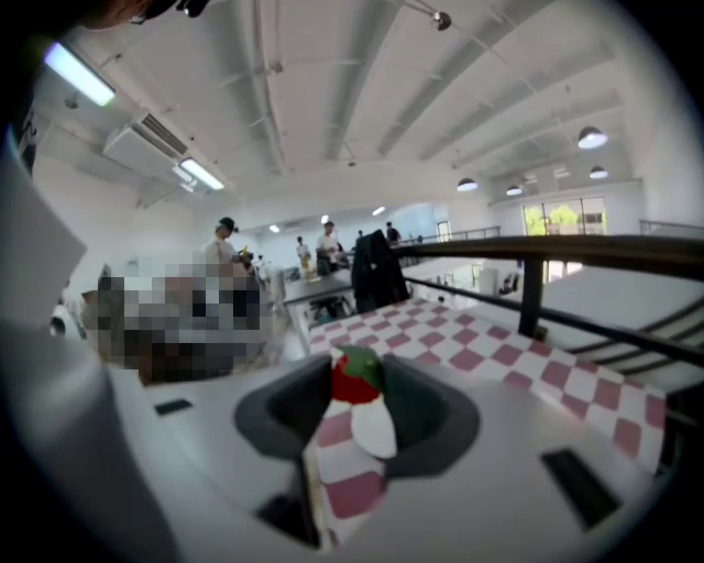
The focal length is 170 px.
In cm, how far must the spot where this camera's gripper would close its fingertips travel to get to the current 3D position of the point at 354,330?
55.8

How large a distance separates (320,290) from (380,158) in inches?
161.98

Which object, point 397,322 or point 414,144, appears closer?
point 397,322

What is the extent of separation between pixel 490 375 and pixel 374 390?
0.368 m

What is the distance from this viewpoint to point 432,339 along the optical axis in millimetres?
471

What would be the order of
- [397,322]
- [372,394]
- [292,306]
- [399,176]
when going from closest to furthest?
[372,394] → [397,322] → [292,306] → [399,176]

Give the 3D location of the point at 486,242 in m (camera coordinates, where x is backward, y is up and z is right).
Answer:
(-0.459, 0.117, 0.434)

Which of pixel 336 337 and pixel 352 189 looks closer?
pixel 336 337

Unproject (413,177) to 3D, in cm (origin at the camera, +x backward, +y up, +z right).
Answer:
(-401.6, 276.4, 156.6)

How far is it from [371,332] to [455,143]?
4.820 m

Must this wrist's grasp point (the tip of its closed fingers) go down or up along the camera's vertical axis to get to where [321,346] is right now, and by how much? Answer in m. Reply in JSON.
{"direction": "down", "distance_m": 0.198}

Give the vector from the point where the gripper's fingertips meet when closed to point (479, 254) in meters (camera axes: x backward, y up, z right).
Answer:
(-0.396, 0.134, 0.441)

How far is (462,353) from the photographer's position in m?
0.371

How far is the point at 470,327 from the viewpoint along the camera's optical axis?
469mm

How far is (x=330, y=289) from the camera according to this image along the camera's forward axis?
1421 mm

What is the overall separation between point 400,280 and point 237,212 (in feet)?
15.053

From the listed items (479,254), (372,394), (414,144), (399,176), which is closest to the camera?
(372,394)

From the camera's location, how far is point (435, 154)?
3.521 metres

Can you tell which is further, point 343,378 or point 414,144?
point 414,144

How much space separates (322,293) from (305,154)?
3.576 meters

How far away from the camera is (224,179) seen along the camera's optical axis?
2821 millimetres

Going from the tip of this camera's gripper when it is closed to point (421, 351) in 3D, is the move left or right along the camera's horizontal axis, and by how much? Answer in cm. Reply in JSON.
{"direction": "right", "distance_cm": 19.4}

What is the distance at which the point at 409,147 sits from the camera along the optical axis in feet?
11.382

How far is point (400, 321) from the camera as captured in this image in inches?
24.83

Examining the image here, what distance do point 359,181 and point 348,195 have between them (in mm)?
459

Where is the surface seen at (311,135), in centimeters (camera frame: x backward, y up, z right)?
(-263.9, 283.9, -88.9)

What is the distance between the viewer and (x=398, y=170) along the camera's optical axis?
3.934 meters
